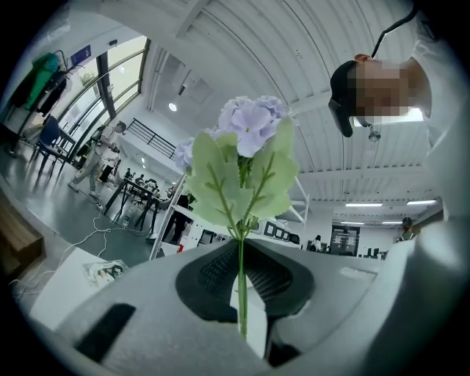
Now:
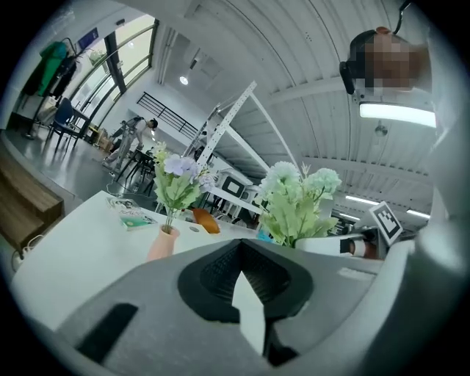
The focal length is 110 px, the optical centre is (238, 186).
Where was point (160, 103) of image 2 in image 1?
[150, 130]
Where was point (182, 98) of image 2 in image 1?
[172, 125]
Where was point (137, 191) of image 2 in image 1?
[128, 225]
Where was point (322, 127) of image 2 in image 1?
[315, 142]
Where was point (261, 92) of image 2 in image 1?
hidden
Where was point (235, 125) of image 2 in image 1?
hidden
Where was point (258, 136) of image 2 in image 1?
hidden
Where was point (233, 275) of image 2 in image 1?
on the gripper
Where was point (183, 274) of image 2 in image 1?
on the gripper
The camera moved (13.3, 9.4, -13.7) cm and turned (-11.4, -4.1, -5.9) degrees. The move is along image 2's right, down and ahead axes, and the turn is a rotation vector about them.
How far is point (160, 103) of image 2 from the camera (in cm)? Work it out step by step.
In image 1: (150, 130)
Lens distortion: too large to triangulate
Depth by eye ~ 392.0 cm
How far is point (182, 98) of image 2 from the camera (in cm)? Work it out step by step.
In image 1: (172, 125)
Lens distortion: too large to triangulate
Depth by eye ~ 437.9 cm
